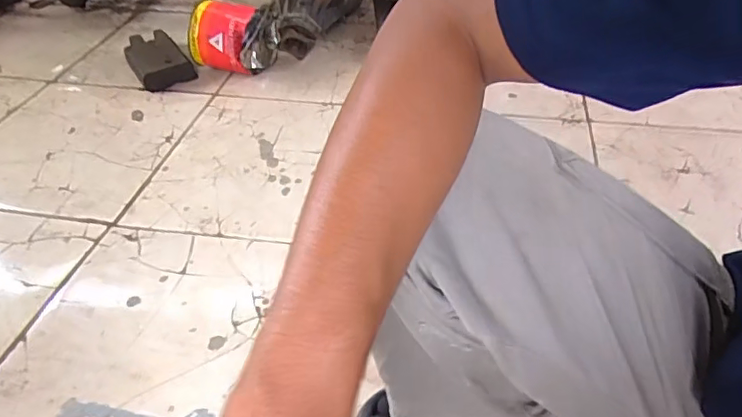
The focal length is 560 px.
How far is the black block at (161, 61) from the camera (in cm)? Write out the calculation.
Edges: (137, 34), (158, 91)
Actual size: about 14.2 cm
Size in the image = sqrt((158 - 137)^2 + (91 - 34)^2) = 61 px
Depth = focal length * actual size / size in the image = 560 * 14.2 / 61 = 130.4 cm
